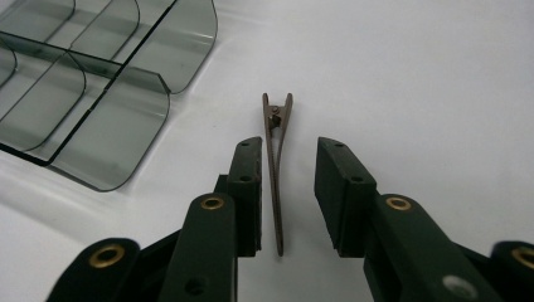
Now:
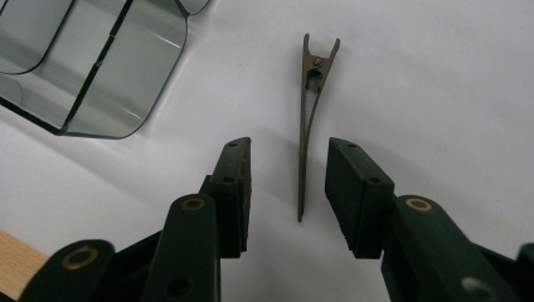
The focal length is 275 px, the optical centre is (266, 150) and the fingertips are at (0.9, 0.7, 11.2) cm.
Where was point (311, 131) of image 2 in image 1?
[280, 169]
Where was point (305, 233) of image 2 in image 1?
[286, 267]
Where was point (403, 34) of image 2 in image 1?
[343, 89]
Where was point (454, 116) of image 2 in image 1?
[403, 141]
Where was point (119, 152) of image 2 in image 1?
[98, 213]
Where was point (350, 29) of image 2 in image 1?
[300, 91]
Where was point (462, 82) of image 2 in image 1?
[401, 115]
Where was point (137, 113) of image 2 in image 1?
[122, 173]
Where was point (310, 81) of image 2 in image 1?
[274, 130]
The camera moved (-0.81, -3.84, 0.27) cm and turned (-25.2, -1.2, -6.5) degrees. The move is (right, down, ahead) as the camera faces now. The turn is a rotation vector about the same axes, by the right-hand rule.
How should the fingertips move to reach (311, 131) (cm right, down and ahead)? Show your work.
In image 1: (280, 169)
Lens distortion: small
Corrected for the turn = (280, 169) rotated by (25.2, 1.2, 6.5) degrees = (292, 45)
Parallax in y = 45 - 131 = -86 px
Pixels from centre = 45 - 150 = -105 px
Depth = (focal length × move down - pixels from centre × move ahead) / parallax = (275 × (-3.84) - (-105) × 0.27) / (-86) = (-1056 - (-28.35)) / (-86) = -1027.65 / (-86) = 11.9 cm
Right of the camera = (x - centre x) × depth / focal length = (311 - 266) × 11.9 / 275 = 1.9 cm
Down from the camera = (y - centre y) × depth / focal length = (131 - 150) × 11.9 / 275 = -0.8 cm
Offset = (right, down, depth) - fingertips = (1.9, -0.8, 11.9) - (0.9, 0.7, 11.2) = (1.0, -1.5, 0.7) cm
Between the fingers? maybe
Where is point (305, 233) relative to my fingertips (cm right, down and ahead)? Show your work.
In image 1: (286, 267)
Lens distortion: small
Corrected for the turn = (286, 267) rotated by (25.2, 1.2, 6.5) degrees = (284, 142)
Parallax in y = 142 - 233 = -91 px
Pixels from centre = 142 - 150 = -8 px
Depth = (focal length × move down - pixels from centre × move ahead) / parallax = (275 × (-3.84) - (-8) × 0.27) / (-91) = (-1056 - (-2.16)) / (-91) = -1053.84 / (-91) = 11.6 cm
Right of the camera = (x - centre x) × depth / focal length = (305 - 266) × 11.6 / 275 = 1.6 cm
Down from the camera = (y - centre y) × depth / focal length = (233 - 150) × 11.6 / 275 = 3.5 cm
Offset = (right, down, depth) - fingertips = (1.6, 3.5, 11.6) - (0.9, 0.7, 11.2) = (0.7, 2.8, 0.4) cm
Between the fingers? no
